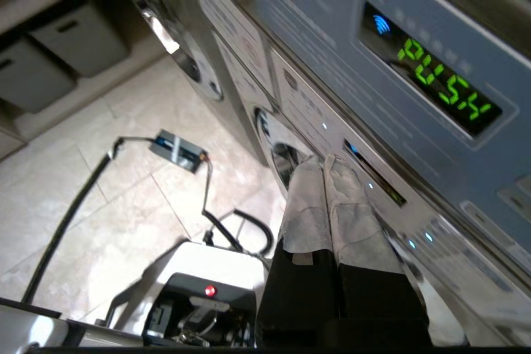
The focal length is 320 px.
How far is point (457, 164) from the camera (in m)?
0.155
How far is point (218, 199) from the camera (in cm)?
124.2
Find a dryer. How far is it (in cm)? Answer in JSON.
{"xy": [409, 85], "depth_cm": 14.2}
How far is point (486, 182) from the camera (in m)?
0.146
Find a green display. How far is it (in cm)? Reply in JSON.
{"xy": [461, 101], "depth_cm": 12.2}
